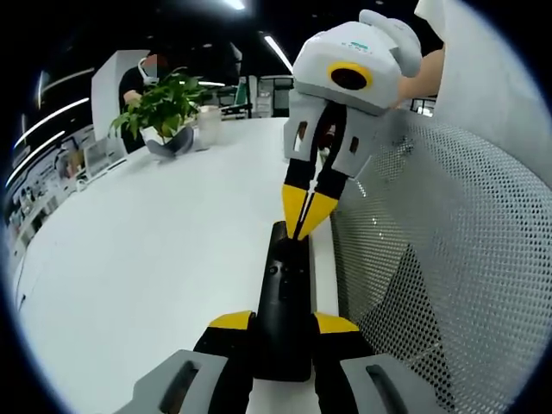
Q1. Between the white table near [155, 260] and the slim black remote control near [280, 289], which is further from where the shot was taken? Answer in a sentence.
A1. Between the slim black remote control near [280, 289] and the white table near [155, 260], the one lying at greater depth is the white table.

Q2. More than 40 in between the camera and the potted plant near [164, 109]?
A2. no

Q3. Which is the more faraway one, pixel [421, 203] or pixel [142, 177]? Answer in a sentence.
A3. Measured from the camera, the farther of pixel [421, 203] and pixel [142, 177] is pixel [142, 177].

